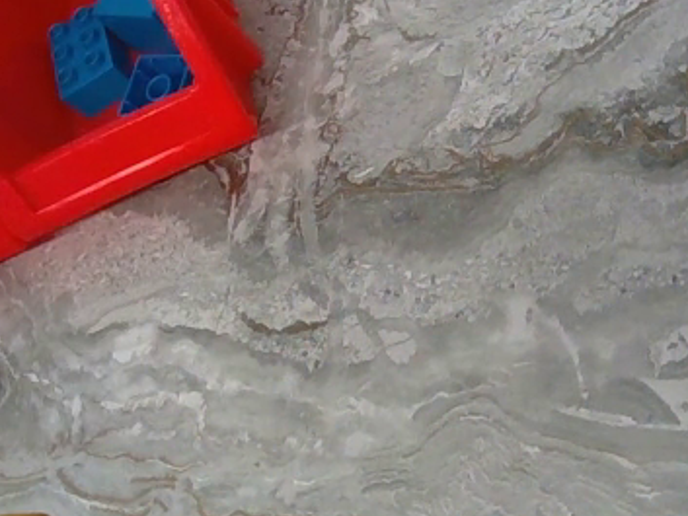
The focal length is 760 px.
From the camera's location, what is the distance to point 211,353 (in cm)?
32.0

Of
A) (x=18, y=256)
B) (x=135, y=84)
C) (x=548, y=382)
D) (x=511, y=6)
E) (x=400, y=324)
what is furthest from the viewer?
(x=18, y=256)

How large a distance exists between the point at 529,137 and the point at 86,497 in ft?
0.76

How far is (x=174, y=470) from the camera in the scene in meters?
0.31

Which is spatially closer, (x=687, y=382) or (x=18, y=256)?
(x=687, y=382)

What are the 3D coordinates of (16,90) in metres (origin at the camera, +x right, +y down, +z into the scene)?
(-0.151, -0.078, 0.372)

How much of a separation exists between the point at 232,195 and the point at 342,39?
86 millimetres

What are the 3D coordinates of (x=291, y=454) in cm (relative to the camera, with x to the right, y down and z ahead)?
(-1.9, 7.4, 28.8)

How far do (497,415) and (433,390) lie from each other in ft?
0.08

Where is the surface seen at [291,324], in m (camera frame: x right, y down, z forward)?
(-0.020, 0.026, 0.308)

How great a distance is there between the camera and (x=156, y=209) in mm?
361

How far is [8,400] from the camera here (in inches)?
14.29

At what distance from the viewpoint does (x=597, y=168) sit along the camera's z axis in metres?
0.27

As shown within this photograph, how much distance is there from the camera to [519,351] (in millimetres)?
261

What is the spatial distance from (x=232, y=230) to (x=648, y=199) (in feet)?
0.57

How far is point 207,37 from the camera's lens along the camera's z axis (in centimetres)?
30.7

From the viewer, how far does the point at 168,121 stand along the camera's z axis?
31.4 centimetres

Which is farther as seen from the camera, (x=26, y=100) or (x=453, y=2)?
(x=26, y=100)

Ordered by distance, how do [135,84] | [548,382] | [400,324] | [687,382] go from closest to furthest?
[687,382], [548,382], [400,324], [135,84]

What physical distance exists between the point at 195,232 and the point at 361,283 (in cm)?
8.9

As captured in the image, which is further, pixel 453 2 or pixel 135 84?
pixel 135 84

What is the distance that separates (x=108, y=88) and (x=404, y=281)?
188mm

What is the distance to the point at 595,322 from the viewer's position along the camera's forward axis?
25.2cm
